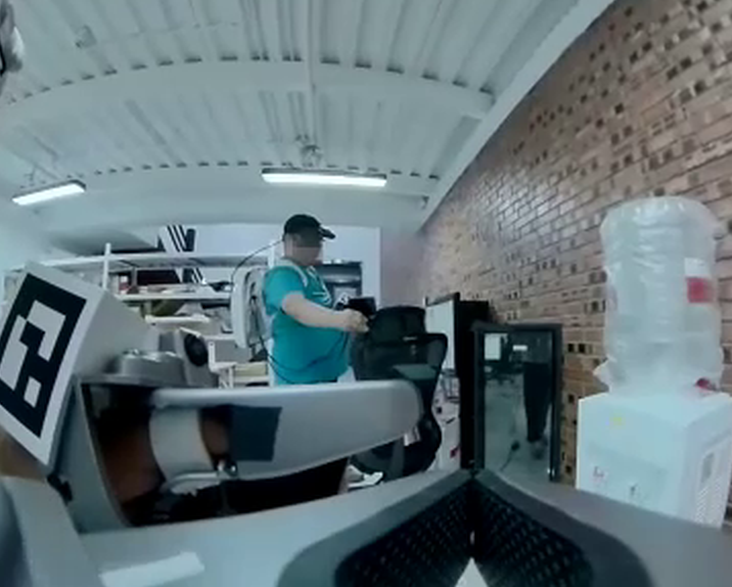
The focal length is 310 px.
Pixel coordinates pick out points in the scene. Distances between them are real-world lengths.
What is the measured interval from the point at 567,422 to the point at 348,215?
3264 mm

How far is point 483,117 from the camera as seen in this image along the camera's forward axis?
209.3cm

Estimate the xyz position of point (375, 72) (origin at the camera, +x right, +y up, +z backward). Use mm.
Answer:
(-30, 1560, -2037)

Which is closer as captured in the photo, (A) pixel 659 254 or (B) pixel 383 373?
(A) pixel 659 254

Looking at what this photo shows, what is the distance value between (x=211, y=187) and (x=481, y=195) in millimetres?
2947

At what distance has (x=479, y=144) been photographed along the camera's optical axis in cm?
214.8

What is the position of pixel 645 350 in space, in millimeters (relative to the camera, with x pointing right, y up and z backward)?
(551, -109, -444)

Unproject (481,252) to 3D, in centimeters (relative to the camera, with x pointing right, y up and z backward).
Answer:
(80.0, 30.6, -209.0)

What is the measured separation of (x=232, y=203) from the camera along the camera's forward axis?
3.574m

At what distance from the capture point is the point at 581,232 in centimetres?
106.3

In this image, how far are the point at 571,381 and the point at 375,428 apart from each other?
1.335 metres

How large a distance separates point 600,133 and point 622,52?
360mm

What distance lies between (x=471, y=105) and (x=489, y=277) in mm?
1322

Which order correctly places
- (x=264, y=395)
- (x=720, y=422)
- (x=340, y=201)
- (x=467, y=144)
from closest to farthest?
(x=264, y=395)
(x=720, y=422)
(x=467, y=144)
(x=340, y=201)

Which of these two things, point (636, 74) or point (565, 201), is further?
point (565, 201)

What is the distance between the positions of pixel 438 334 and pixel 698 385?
1.122 metres

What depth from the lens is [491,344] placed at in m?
1.190

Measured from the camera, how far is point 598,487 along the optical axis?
18.64 inches

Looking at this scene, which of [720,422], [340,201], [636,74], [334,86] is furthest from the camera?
[340,201]

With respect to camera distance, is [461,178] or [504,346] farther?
[461,178]

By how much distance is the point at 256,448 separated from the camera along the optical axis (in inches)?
4.44

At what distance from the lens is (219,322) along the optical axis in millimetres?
3203

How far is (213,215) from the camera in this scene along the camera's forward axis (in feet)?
11.796
